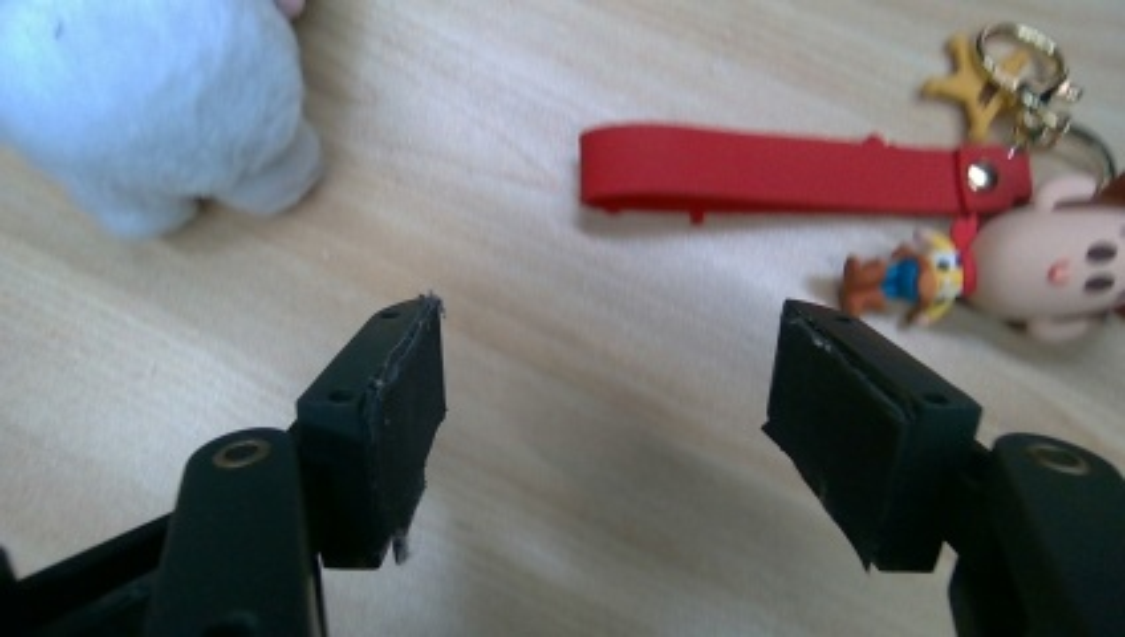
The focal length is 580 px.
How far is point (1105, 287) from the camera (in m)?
0.117
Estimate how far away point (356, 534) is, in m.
0.069
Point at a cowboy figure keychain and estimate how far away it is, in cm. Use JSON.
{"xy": [1025, 261], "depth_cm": 11.9}
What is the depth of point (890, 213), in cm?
14.0
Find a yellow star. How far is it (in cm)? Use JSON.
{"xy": [961, 86], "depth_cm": 14.5}
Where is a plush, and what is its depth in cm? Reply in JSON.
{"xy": [155, 86], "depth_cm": 9.2}
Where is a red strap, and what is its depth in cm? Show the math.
Position in the image: (659, 165)
Opposite edges: (803, 210), (808, 138)
Span in pixels = sqrt((808 - 803)^2 + (210 - 138)^2) = 72 px
Actual span: about 1.7 cm
Depth = focal length * actual span / span in pixels = 580 * 1.7 / 72 = 13.7 cm
